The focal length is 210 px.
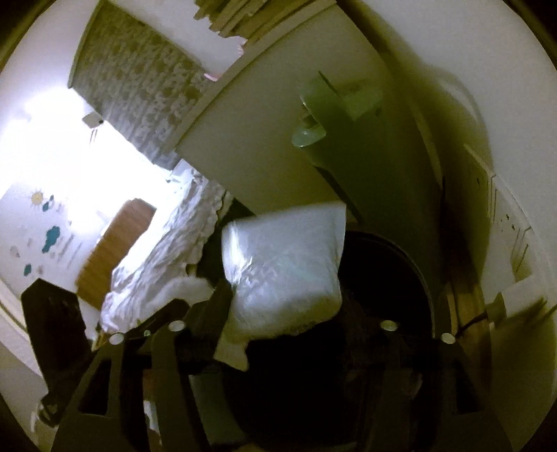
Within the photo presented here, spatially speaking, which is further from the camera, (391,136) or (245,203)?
(245,203)

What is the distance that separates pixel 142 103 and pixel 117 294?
6.478 ft

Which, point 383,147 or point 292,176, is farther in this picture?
point 292,176

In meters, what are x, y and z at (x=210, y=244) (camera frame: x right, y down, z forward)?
(-0.295, 0.050, 0.880)

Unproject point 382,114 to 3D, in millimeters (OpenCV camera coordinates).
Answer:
(133, -156, 231)

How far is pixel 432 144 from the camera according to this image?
15.72 inches

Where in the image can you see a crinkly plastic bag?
(282, 264)

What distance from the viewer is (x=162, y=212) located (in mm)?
2412

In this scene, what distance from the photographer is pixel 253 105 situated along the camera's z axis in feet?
1.424

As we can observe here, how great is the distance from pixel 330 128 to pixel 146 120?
87.75 inches

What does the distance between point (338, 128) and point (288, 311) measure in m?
0.243

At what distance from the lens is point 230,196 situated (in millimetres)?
1041

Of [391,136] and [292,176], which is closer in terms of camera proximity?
[391,136]

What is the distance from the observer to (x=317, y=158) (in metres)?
0.302

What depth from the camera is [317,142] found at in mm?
272

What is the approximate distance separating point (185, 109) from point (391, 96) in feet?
5.963

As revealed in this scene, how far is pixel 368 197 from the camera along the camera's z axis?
13.12 inches

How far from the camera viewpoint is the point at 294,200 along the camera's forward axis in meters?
0.647
